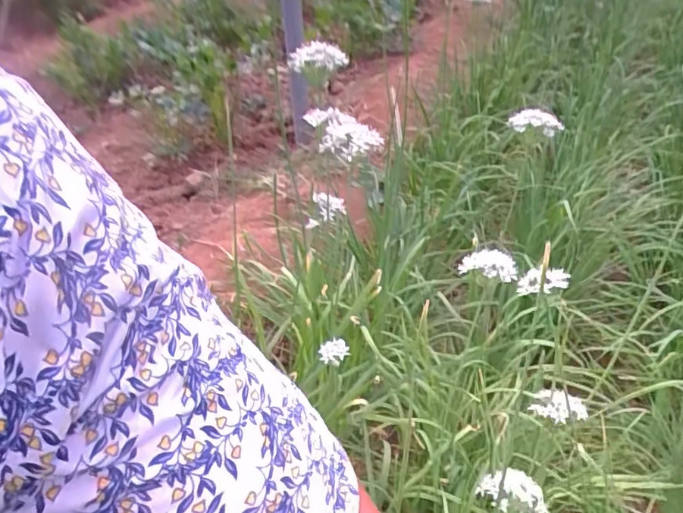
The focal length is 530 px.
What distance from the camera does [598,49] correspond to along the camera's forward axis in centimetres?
152.6

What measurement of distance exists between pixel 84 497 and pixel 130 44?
168.5 cm

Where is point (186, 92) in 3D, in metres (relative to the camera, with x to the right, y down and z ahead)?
(-0.402, -0.423, 1.375)

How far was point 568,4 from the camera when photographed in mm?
1615

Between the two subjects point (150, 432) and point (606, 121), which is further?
point (606, 121)

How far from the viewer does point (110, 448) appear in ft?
0.633

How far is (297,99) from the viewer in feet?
3.817

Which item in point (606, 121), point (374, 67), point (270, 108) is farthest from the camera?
point (374, 67)

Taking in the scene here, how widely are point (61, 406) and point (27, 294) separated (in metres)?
0.039

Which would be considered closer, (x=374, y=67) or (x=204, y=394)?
(x=204, y=394)

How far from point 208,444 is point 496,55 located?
1314 mm

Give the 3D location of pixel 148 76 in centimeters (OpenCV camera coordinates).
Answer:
(-57.3, -53.4, 157.5)

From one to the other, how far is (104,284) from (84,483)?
0.073m

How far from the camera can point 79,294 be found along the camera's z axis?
0.184 metres

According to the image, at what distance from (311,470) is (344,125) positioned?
0.213 m

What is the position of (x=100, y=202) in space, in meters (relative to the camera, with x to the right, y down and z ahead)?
(-0.089, -0.020, 0.195)

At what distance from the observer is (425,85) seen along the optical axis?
1.405 metres

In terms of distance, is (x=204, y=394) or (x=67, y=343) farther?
(x=204, y=394)

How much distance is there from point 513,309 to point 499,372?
8.9 centimetres

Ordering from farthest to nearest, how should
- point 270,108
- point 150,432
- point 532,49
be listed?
point 270,108 > point 532,49 > point 150,432

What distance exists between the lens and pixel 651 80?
123.9 centimetres

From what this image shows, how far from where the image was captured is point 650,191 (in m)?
0.807

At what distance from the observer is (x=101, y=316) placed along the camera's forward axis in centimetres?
18.2
